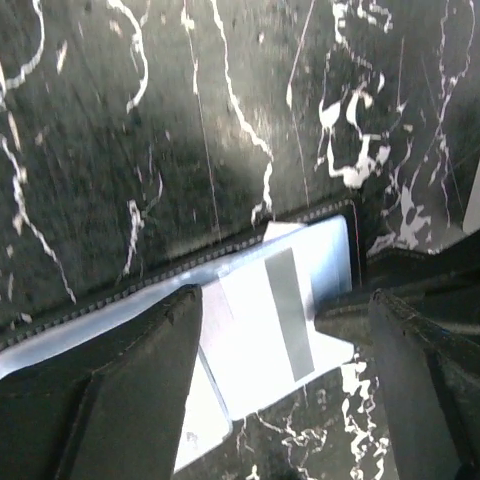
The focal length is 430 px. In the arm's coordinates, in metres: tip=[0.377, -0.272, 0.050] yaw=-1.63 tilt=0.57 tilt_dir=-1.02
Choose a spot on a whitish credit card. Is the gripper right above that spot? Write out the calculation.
Whitish credit card: at (259, 320)
Spot straight below the gripper: (253, 258)
Gap right in the image ≈ 0.000 m
Gap up in the image ≈ -0.031 m
Image right, in the arm's axes = (cos(yaw), sin(yaw)) = (cos(-1.63), sin(-1.63)) = (-0.059, -0.998)
Image up, in the arm's axes = (-sin(yaw), cos(yaw)) = (0.998, -0.059)
Move = gap right × image right + gap up × image up = 0.000 × (-0.059, -0.998) + (-0.031) × (0.998, -0.059) = (-0.031, 0.002) m
Target = tip + move = (0.377, -0.272) + (-0.031, 0.002) = (0.346, -0.270) m
Length of the move = √((-0.031)² + 0.002²) = 0.031 m
Lined up (within 0.02 m)? 0.031 ≥ 0.02, so no
